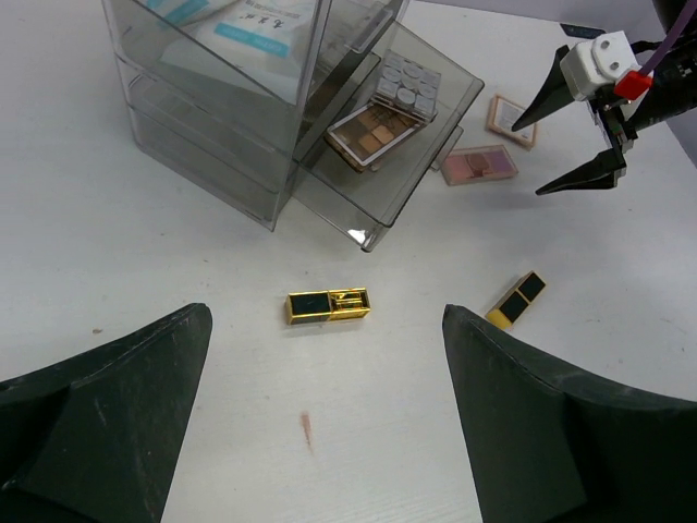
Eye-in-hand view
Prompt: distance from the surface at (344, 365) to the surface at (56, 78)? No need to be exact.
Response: 41 cm

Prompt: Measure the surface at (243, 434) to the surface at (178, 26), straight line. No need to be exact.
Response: 31 cm

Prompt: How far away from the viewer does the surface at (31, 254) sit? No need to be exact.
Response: 36 cm

